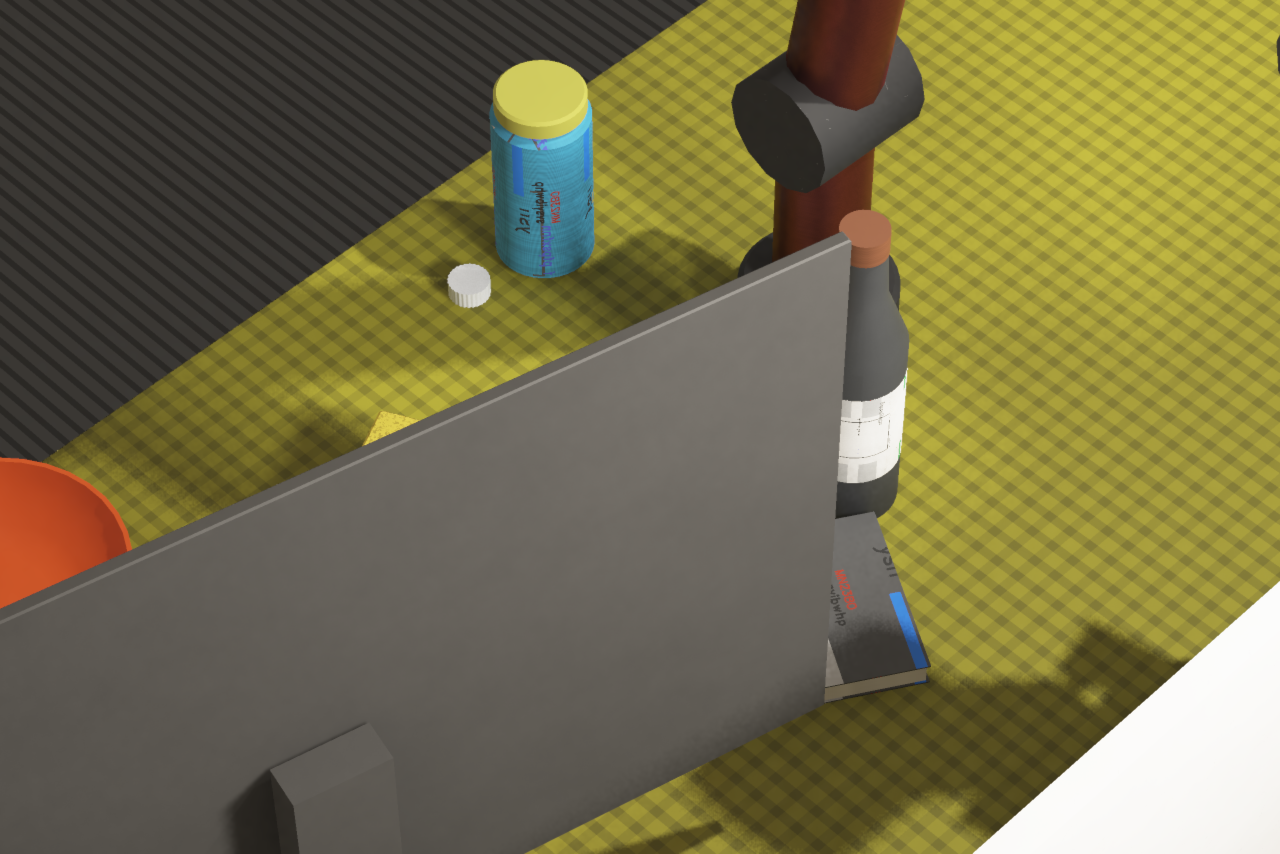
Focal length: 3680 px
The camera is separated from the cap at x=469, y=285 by 2.4 m.
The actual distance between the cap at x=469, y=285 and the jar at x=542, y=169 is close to 0.1 m.
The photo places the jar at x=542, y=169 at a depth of 2.3 m.
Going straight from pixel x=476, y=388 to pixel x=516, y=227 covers 0.1 m.
